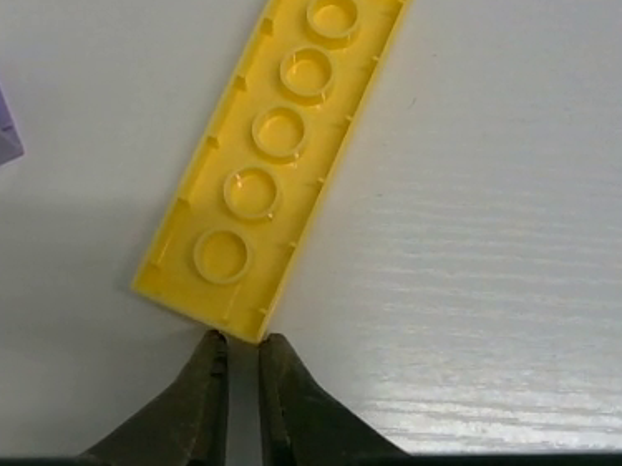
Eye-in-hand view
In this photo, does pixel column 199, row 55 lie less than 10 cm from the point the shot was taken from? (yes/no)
no
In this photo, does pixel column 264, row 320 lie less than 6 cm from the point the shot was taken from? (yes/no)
no
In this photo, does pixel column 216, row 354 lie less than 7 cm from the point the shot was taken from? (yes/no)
no
